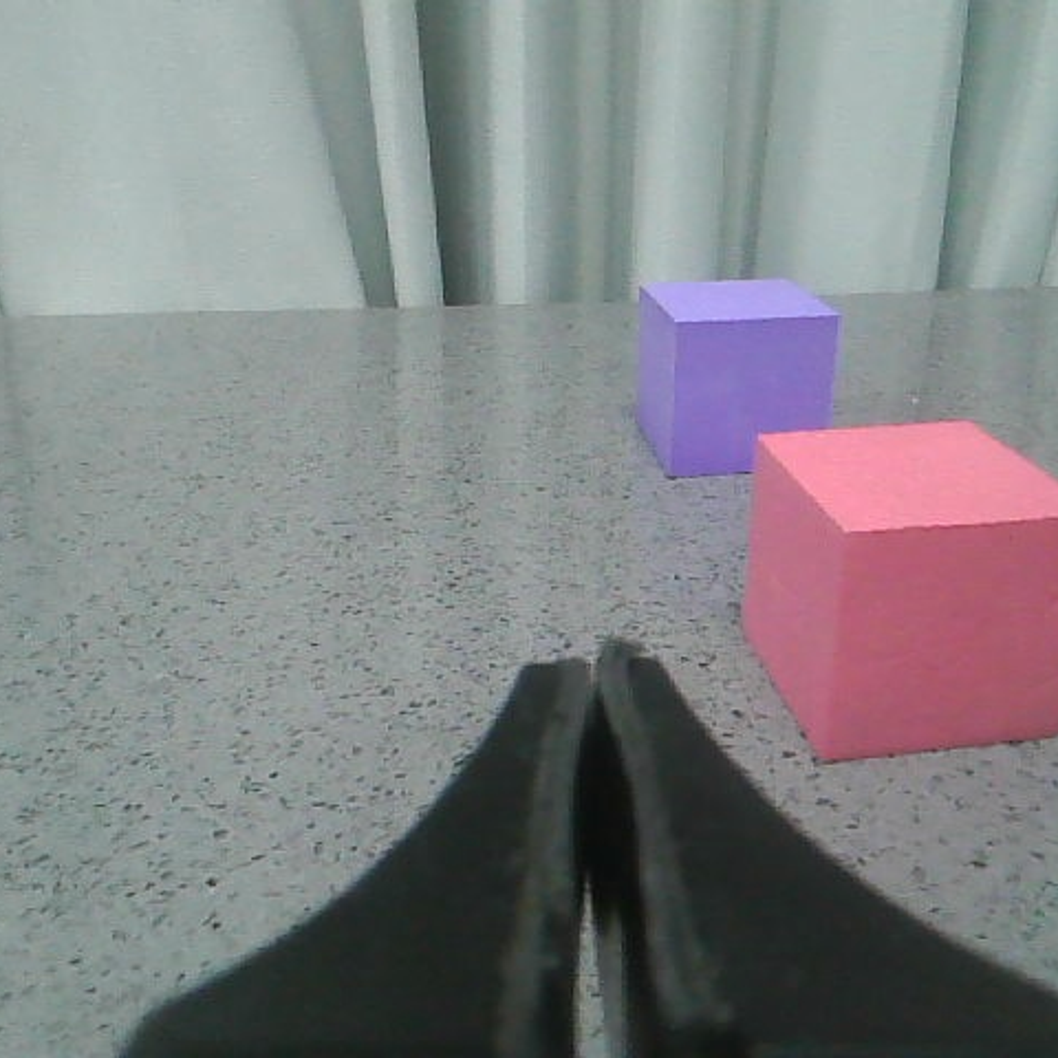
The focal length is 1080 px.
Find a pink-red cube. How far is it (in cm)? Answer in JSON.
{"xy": [922, 563], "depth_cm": 23.2}
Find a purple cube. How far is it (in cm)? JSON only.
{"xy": [741, 351], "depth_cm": 38.6}
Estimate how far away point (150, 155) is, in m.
0.58
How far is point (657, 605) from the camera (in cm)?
31.4
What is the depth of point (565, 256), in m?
0.68
